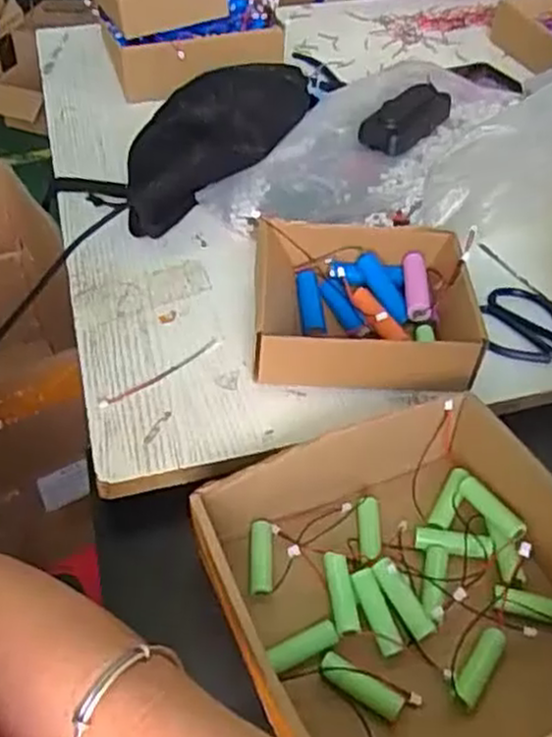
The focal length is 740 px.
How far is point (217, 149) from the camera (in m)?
0.66
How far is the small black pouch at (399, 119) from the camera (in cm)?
71.4
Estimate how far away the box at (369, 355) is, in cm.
57.4
